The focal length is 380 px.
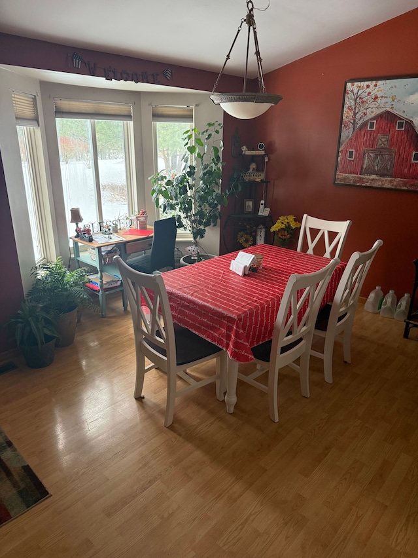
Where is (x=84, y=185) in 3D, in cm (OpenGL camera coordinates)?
(-140, 105, -431)

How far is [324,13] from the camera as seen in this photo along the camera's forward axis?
3.17m

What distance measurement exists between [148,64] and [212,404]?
10.3ft

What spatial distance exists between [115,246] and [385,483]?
3186 mm

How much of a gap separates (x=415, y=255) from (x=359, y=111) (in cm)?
154

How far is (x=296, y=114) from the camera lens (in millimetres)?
4362

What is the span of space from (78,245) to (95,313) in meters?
0.78

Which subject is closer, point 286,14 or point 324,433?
point 324,433

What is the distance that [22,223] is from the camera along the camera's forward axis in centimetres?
322

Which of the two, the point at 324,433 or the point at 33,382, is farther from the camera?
the point at 33,382

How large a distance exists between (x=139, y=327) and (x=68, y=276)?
1234 millimetres

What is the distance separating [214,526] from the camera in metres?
1.79

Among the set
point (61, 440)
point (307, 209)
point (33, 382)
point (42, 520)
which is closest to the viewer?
point (42, 520)

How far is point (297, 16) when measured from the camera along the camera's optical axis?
3169 mm

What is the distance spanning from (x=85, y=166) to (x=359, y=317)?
335cm

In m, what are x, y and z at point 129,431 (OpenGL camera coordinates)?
(-0.49, -0.93, -2.36)

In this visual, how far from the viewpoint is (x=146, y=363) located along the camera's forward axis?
3118 mm

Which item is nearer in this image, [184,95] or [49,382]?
[49,382]

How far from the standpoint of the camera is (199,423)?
2.43 metres

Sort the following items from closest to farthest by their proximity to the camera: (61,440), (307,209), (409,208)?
(61,440) < (409,208) < (307,209)

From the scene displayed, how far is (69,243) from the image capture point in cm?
419

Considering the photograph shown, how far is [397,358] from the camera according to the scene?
10.4ft

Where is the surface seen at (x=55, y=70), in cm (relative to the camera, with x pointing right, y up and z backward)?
(-121, 164, -303)
